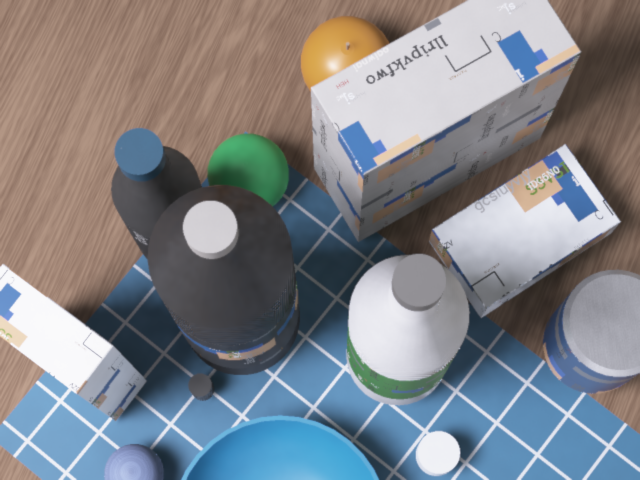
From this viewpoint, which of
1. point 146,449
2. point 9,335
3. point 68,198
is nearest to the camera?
point 9,335

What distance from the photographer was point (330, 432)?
1.103 m

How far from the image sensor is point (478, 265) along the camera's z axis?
1.132 metres

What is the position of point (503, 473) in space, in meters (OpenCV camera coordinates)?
(0.135, 0.172, 1.141)

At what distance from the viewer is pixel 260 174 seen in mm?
1131

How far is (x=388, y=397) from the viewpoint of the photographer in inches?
43.70

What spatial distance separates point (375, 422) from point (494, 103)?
280 millimetres

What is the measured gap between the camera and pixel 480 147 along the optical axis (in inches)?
43.36

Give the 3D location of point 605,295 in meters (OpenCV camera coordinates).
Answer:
(0.195, 0.038, 1.057)

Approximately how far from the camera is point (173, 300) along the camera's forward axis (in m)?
0.926

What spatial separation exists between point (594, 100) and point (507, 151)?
0.088 m

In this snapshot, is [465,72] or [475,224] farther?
[475,224]

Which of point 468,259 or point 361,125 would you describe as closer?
point 361,125

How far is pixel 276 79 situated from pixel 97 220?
0.579ft

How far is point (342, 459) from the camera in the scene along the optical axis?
111.8cm

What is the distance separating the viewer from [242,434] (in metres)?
1.113

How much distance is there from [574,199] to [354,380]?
0.210 meters
